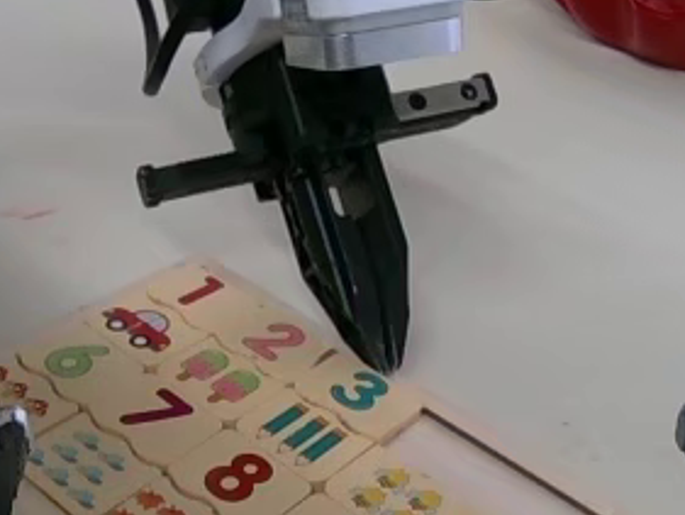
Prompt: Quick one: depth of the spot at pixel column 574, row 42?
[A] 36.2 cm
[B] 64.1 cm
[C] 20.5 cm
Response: [B] 64.1 cm

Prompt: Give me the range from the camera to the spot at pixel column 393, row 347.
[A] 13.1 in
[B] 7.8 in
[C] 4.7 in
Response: [A] 13.1 in

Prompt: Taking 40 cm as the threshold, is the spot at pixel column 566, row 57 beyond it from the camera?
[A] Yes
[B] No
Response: [A] Yes

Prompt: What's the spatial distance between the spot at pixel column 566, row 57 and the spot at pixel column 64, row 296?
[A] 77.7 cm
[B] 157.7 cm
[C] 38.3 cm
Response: [C] 38.3 cm

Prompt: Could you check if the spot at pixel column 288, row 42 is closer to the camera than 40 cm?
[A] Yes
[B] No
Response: [A] Yes

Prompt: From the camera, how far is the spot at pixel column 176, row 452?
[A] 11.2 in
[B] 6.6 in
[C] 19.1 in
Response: [A] 11.2 in

